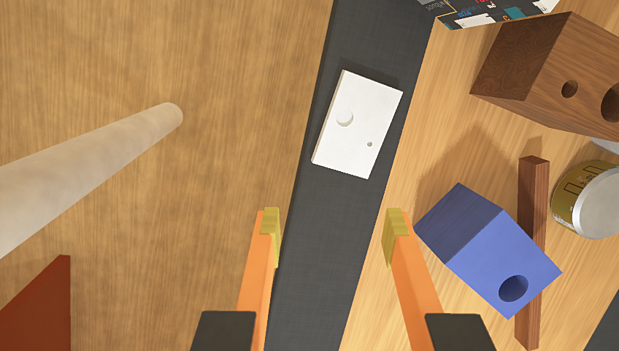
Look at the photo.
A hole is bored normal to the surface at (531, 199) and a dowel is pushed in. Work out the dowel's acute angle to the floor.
2°
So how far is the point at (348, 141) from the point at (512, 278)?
22.6 cm
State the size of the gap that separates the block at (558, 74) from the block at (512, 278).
8.6 cm
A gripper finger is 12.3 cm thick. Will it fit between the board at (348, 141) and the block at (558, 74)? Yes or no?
No
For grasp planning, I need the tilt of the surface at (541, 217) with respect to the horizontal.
0°
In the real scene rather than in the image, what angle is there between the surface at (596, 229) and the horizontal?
0°
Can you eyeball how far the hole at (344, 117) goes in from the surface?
0.3 cm
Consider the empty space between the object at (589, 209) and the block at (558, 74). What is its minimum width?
6.0 cm
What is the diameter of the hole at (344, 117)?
1.6 cm
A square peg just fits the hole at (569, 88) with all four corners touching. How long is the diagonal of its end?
1.4 cm
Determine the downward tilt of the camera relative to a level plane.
69°
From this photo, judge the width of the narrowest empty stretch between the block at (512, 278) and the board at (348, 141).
8.6 cm
